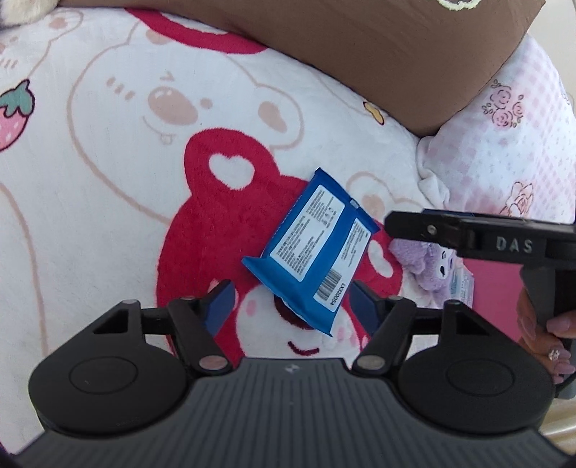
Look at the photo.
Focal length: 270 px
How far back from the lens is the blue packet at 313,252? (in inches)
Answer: Roughly 7.4 in.
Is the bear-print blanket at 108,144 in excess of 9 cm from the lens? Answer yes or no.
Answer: yes
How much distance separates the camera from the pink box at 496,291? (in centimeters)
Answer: 26.8 cm or so.
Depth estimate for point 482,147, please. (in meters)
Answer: Depth: 0.292 m.
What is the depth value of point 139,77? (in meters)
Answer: Somewhere near 0.174 m.
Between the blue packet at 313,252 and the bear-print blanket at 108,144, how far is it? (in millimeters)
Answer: Around 164 mm, point to point.
